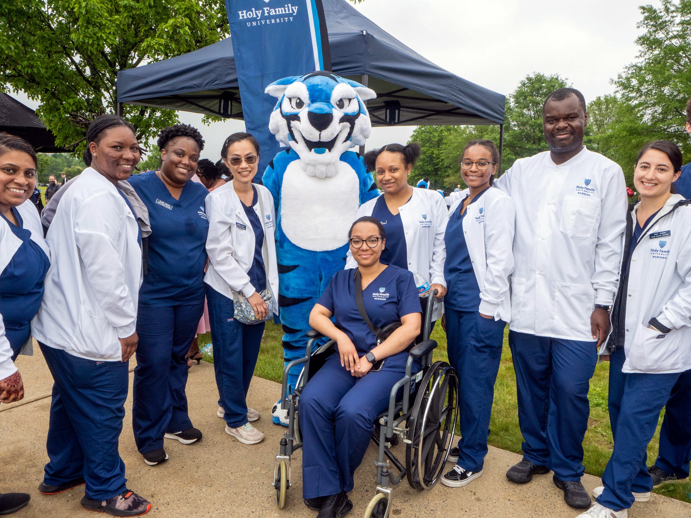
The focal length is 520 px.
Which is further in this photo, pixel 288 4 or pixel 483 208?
pixel 288 4

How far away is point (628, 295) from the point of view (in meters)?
2.32

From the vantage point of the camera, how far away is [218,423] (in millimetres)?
3320

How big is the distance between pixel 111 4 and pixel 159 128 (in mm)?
2129

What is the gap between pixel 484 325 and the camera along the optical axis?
2.61 metres

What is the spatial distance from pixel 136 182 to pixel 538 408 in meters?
2.37

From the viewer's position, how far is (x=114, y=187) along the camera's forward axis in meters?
2.24

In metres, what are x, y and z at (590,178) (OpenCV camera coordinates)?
(1.11, -0.36, 2.44)

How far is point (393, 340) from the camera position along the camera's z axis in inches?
97.5

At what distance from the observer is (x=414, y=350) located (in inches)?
92.2

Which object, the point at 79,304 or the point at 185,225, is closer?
the point at 79,304

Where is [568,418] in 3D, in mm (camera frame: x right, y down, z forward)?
(1054, 758, 2478)

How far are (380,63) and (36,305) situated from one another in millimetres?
3679

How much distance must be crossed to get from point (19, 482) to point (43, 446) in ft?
1.27

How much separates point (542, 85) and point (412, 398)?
43.6m

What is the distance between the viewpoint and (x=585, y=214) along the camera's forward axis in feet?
7.94

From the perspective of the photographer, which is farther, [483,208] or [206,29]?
[206,29]

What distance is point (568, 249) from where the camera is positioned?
2.45 m

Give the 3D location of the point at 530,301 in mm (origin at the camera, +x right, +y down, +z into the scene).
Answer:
(883, 206, 2530)

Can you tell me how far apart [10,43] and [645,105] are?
75.0 ft

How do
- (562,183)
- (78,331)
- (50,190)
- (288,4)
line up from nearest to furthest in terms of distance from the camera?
(78,331) < (562,183) < (288,4) < (50,190)

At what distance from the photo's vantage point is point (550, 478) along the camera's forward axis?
2.75 metres

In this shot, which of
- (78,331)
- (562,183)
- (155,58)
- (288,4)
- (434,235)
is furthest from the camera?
(155,58)
